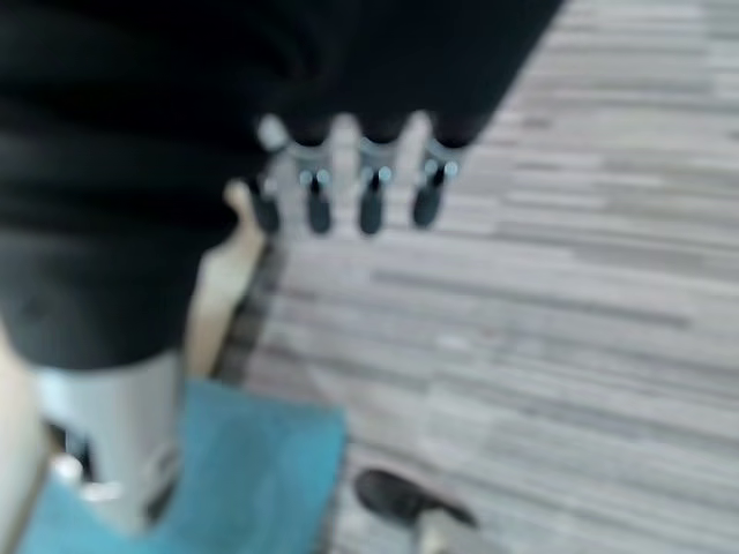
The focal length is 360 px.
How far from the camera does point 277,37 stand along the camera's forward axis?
0.064 m

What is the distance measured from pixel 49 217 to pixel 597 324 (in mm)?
685

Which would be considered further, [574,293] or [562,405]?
[574,293]

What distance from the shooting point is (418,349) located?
641 mm

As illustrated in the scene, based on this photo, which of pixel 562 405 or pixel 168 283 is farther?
pixel 562 405

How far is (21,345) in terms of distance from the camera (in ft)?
0.288

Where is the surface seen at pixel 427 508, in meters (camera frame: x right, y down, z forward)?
(0.107, 0.302, 0.517)

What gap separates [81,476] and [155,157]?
119 mm

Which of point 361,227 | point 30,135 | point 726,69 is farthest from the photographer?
point 726,69

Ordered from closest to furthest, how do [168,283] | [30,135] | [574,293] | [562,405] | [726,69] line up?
[30,135] → [168,283] → [562,405] → [574,293] → [726,69]

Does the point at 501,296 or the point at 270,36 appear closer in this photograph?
the point at 270,36

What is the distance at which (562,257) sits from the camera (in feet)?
2.100

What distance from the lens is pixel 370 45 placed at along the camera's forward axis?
7.3cm

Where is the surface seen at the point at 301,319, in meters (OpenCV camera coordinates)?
(-0.101, 0.049, 0.729)

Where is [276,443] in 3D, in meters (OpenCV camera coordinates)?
(-0.103, 0.204, 0.499)

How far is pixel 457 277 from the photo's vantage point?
2.219ft

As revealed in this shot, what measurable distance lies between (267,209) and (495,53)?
8.7 cm

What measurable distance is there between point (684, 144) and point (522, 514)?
705 mm

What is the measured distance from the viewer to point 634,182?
0.659m

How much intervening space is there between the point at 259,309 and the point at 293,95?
28.23 inches

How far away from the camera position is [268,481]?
0.470m

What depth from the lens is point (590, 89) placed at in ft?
2.495

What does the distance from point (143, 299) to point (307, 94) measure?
0.203 ft
